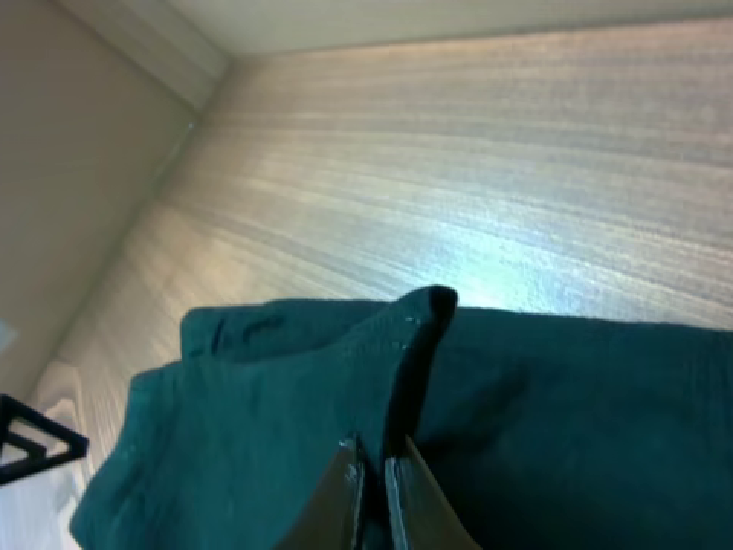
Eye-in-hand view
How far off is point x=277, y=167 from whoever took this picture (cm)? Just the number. 56.5
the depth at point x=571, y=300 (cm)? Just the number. 27.0
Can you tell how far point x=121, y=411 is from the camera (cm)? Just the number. 56.7
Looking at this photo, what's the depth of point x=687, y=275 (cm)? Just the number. 23.5
